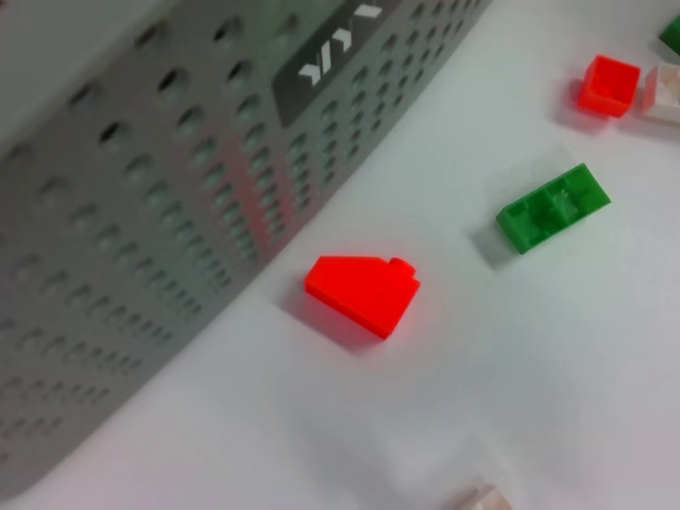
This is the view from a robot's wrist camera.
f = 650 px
<question>If the green block at pixel x=575, y=196 were stacked directly on top of the red block at pixel x=369, y=289, which way would the green block at pixel x=575, y=196 have to shift sideways in the image: left or right?</question>
<answer>left</answer>
<question>Would moving the green block at pixel x=575, y=196 a bit to the left, as the camera sees it, bring it sideways closer to the red block at pixel x=369, y=289?</question>
<answer>yes</answer>
